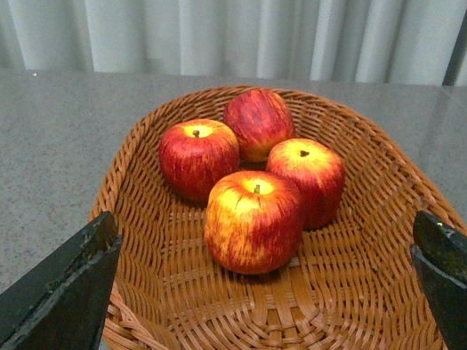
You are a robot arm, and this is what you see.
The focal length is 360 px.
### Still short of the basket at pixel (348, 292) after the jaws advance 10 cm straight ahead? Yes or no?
no

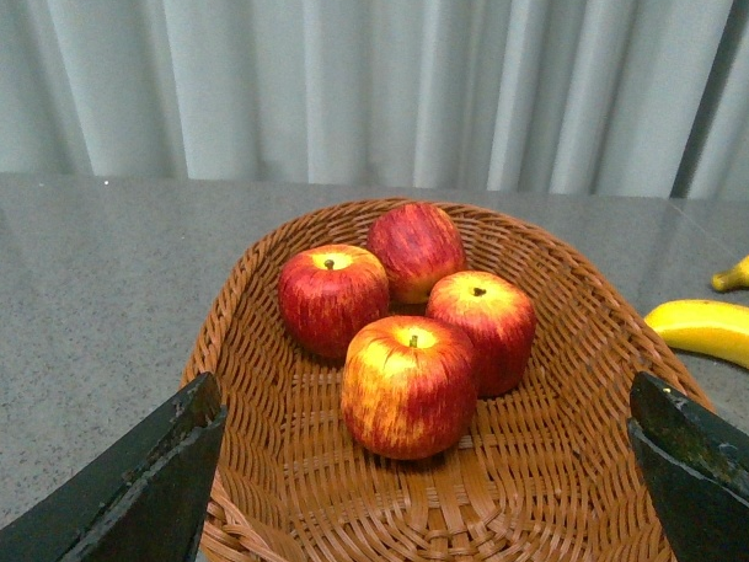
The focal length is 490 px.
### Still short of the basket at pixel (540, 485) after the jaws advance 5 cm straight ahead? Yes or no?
yes

